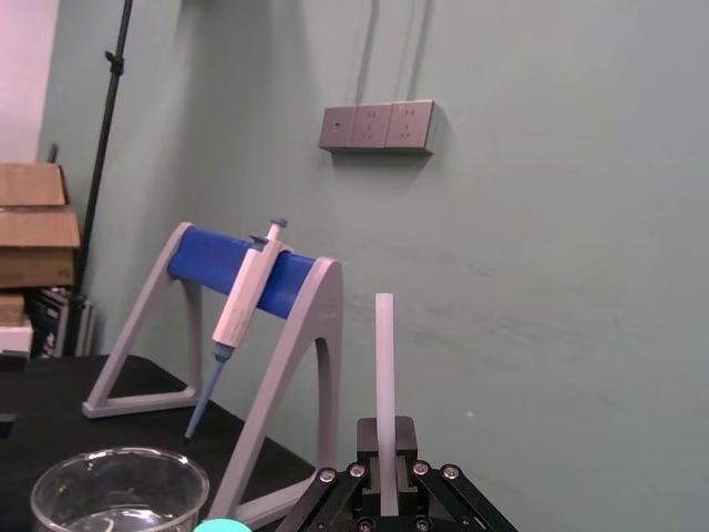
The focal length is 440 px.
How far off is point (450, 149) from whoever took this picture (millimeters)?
781mm.

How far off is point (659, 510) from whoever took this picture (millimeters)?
556mm.

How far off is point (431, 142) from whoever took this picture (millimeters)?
798mm.

